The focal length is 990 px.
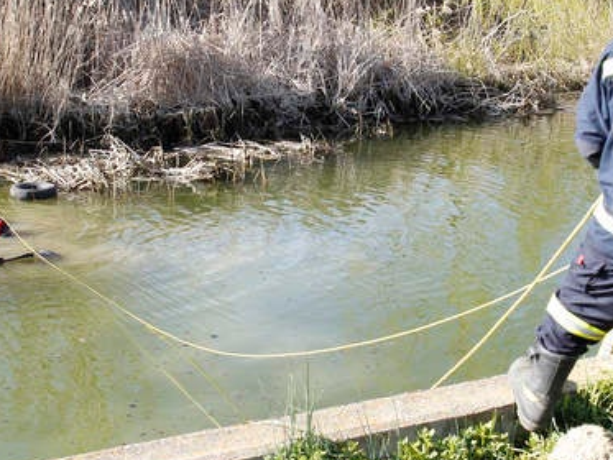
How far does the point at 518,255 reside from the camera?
324 inches

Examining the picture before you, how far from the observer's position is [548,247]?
333 inches

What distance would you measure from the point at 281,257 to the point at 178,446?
4.37 m

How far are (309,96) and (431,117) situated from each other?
2.36 metres

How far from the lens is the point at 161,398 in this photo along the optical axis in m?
5.59

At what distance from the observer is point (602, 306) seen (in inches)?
147

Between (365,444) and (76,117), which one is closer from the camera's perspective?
(365,444)

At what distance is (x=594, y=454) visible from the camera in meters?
3.65

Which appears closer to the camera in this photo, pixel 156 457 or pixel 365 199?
pixel 156 457

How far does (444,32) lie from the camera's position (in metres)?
17.2

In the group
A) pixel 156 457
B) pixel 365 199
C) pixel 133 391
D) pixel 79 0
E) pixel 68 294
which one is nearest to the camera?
pixel 156 457

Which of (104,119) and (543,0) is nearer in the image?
(104,119)

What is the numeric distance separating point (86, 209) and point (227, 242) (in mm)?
1820

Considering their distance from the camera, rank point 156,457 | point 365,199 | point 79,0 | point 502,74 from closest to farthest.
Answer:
point 156,457 < point 365,199 < point 79,0 < point 502,74

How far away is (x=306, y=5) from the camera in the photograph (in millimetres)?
14516

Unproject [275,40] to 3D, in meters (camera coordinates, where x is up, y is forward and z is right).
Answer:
(2.60, 13.56, -0.42)

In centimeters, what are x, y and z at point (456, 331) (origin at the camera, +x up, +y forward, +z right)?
(-67, 652, 99)

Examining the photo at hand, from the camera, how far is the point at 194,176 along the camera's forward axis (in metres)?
10.9

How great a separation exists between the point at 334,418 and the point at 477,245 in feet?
15.1

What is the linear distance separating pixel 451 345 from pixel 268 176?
17.7 ft

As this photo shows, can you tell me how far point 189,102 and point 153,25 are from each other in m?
1.57

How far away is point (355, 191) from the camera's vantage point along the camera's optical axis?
1068 centimetres

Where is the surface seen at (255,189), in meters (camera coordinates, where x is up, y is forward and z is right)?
(0.44, 10.71, -0.55)
